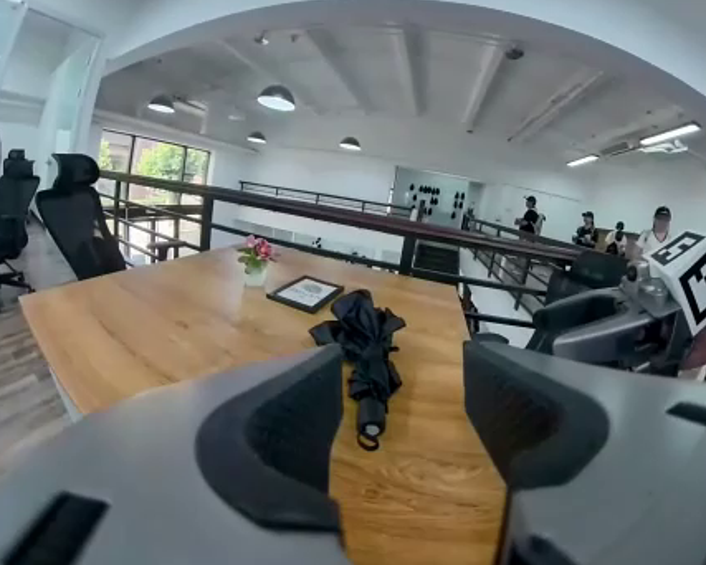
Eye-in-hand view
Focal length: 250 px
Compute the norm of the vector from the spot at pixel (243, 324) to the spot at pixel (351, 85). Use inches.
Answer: about 209.5 inches
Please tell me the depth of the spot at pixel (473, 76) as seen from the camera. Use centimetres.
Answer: about 292.2 centimetres
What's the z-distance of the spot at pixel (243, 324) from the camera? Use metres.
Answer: about 0.569 metres
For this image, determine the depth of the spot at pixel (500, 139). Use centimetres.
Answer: about 444.9 centimetres
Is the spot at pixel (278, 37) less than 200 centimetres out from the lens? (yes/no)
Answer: no
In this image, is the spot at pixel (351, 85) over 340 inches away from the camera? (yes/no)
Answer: no
